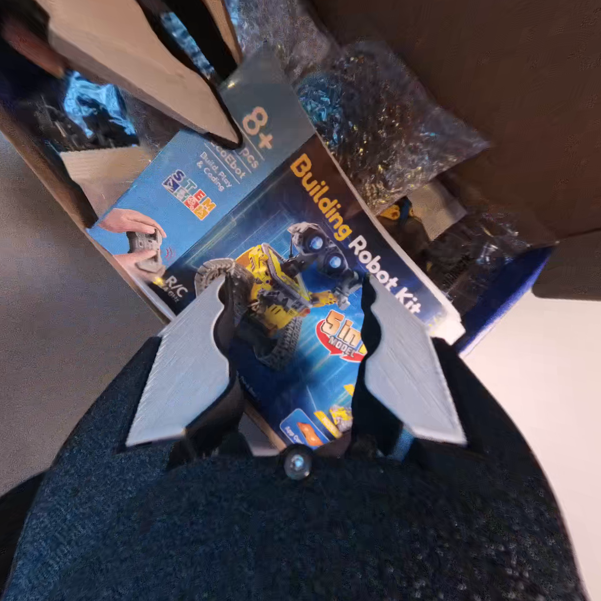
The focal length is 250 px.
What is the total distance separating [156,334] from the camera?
0.185 m

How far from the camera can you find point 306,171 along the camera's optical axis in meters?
0.132

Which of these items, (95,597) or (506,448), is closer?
(95,597)

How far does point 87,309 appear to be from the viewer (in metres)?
0.182

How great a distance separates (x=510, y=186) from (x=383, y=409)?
173 millimetres

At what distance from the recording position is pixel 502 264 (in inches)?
7.11

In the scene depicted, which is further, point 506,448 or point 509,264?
point 509,264

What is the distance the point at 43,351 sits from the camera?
0.574 feet

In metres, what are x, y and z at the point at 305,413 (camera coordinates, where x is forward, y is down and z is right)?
(0.145, 0.065, 0.003)

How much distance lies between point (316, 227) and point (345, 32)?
14.2 cm

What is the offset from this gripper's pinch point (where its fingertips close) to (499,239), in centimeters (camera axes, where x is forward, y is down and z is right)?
(2.6, -2.9, 14.1)

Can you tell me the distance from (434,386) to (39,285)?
251mm

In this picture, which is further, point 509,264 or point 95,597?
point 509,264

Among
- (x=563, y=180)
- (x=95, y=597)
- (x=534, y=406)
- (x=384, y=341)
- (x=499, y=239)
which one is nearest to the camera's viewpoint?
(x=95, y=597)

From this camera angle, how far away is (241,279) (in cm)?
14.1

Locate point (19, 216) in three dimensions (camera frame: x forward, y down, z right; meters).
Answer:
(0.183, -0.061, -0.205)

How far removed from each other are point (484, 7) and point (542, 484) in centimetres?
18.1

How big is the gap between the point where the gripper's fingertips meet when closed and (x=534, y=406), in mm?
229

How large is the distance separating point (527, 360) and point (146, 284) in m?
0.296

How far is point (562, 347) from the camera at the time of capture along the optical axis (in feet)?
0.726

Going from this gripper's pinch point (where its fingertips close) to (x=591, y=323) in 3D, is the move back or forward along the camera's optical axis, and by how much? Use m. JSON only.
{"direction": "forward", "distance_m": 0.075}

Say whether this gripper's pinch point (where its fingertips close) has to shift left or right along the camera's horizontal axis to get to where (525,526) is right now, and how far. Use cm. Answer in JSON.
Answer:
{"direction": "right", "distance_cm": 4.2}

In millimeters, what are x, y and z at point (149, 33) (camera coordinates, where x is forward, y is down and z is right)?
(84, -89, -50)

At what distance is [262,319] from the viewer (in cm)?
14.4

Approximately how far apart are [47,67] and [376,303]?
0.151 m

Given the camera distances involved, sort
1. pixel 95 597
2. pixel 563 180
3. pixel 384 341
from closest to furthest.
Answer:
pixel 95 597, pixel 384 341, pixel 563 180

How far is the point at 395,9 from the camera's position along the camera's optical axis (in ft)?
0.454
